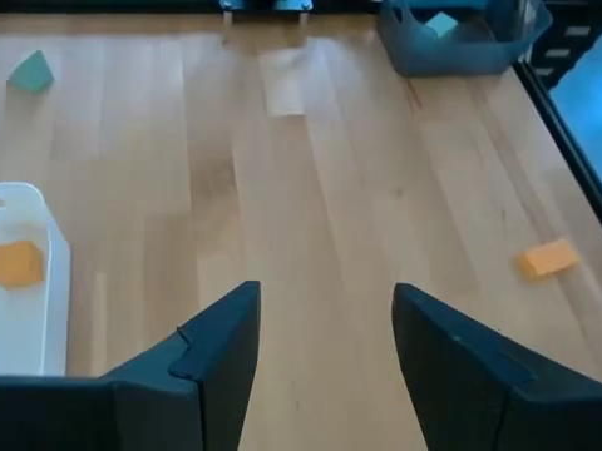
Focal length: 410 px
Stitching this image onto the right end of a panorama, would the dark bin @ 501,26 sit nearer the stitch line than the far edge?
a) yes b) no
b
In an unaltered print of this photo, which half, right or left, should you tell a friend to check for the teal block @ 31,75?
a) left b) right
a
